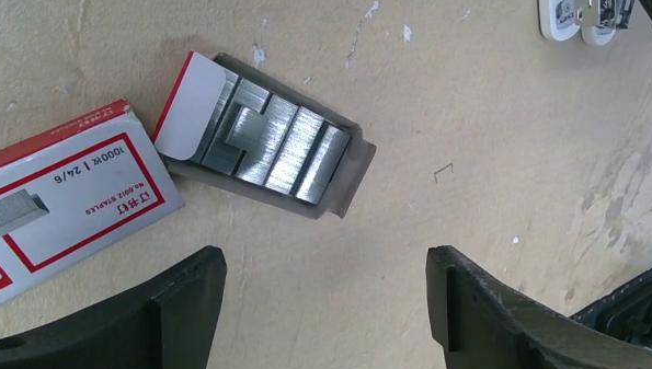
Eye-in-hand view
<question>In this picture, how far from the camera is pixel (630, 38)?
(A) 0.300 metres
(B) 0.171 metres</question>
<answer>(A)</answer>
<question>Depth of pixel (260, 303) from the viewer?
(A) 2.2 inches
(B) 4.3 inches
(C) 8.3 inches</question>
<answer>(C)</answer>
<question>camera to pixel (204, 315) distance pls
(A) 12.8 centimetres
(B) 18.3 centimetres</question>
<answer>(A)</answer>
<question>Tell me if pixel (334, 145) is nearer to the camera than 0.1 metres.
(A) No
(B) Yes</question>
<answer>(A)</answer>
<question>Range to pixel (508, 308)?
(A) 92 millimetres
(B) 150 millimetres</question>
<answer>(A)</answer>
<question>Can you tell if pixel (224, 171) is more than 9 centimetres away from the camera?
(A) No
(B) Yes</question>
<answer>(B)</answer>
